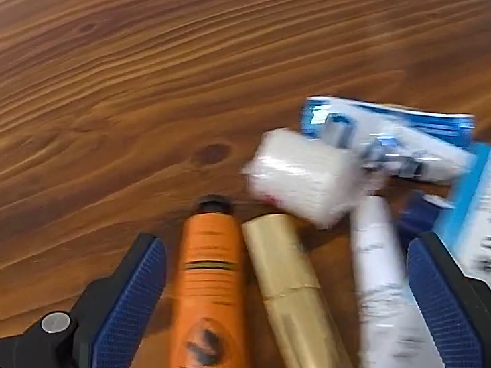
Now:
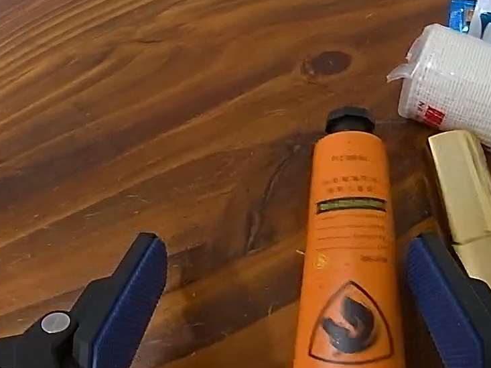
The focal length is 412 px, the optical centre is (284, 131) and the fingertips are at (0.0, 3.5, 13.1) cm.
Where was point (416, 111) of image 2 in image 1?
[259, 197]
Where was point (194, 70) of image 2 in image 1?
[114, 157]
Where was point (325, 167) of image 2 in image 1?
[191, 239]
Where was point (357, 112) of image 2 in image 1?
[217, 198]
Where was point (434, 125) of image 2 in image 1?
[274, 207]
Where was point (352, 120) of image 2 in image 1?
[214, 205]
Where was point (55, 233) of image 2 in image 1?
[10, 273]
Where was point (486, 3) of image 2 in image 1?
[333, 105]
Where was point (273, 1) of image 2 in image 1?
[179, 99]
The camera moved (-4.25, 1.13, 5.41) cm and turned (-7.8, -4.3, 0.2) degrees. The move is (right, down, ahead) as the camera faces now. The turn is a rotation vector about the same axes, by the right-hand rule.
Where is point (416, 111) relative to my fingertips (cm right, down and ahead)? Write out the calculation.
Match in image 1: (259, 197)
Lens distortion: small
Without the rotation = (259, 197) rotated by (7.8, 4.3, -0.2) degrees = (290, 140)
Disparity in x = 290 - 416 = -126 px
Pixels from centre = 290 - 284 = 6 px
Depth = (focal length × move right - pixels from centre × move ahead) / disparity = (412 × (-4.25) - 6 × 5.41) / (-126) = (-1751 - 32.46) / (-126) = -1783.46 / (-126) = 14.2 cm
Right of the camera ≈ 4.7 cm
Down from the camera ≈ -0.7 cm
Offset = (right, down, depth) - fingertips = (4.7, -0.7, 14.2) - (0.0, 3.5, 13.1) = (4.7, -4.2, 1.1) cm
Between the fingers? no
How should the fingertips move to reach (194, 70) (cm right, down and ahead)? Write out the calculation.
Match in image 1: (114, 157)
Lens distortion: too large to triangulate
Depth ≈ 18.1 cm
Right of the camera = (x - centre x) × depth / focal length = (194 - 284) × 18.1 / 412 = -4.0 cm
Down from the camera = (y - centre y) × depth / focal length = (70 - 131) × 18.1 / 412 = -2.7 cm
Offset = (right, down, depth) - fingertips = (-4.0, -2.7, 18.1) - (0.0, 3.5, 13.1) = (-4.0, -6.2, 5.0) cm
Between the fingers? no
